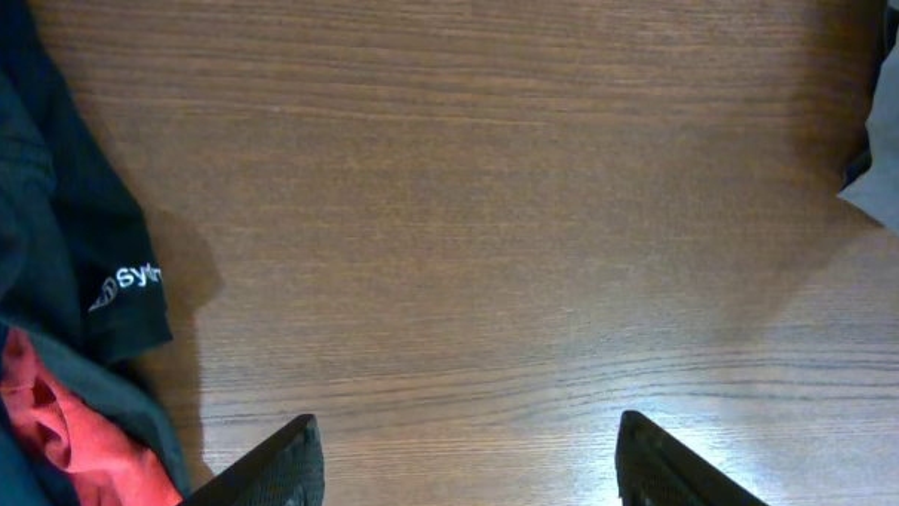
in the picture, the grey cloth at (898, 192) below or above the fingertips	above
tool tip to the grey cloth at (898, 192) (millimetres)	300
